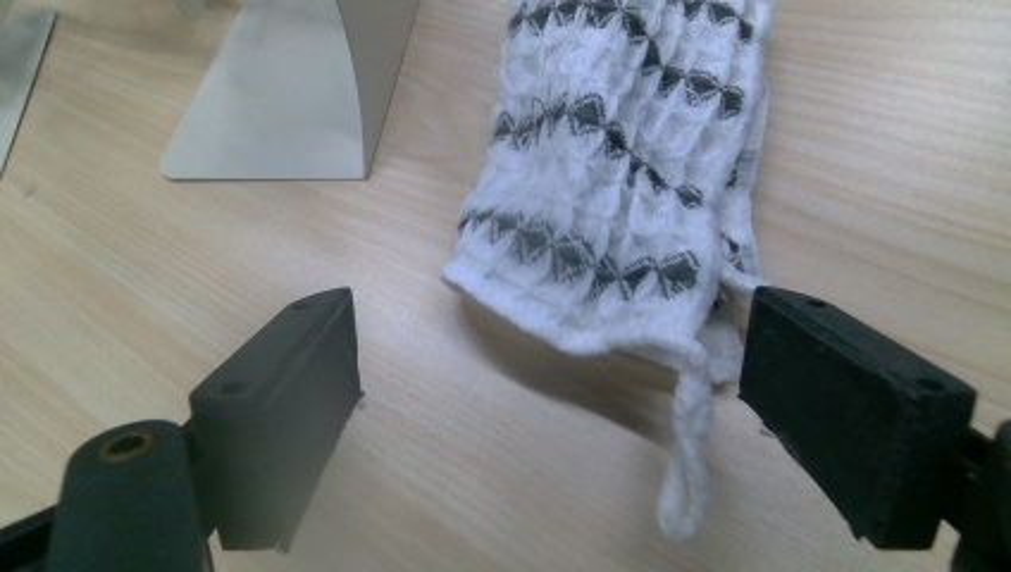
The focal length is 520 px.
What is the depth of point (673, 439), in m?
0.127
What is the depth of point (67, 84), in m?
0.226
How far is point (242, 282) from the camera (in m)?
0.164
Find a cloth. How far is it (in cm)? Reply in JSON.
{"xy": [618, 179], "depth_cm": 12.8}
